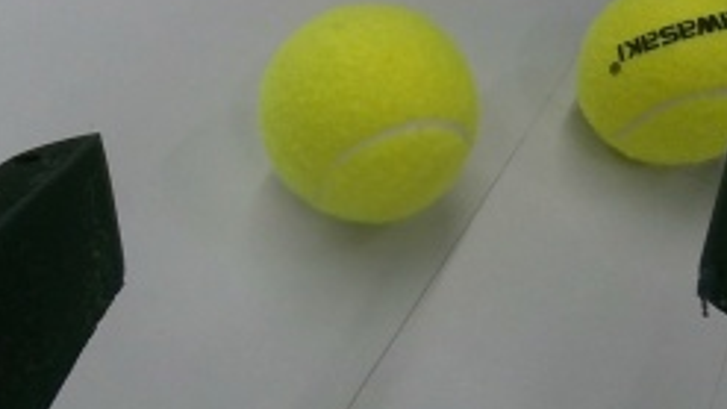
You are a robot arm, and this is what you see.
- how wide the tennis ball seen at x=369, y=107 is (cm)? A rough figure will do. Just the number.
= 6
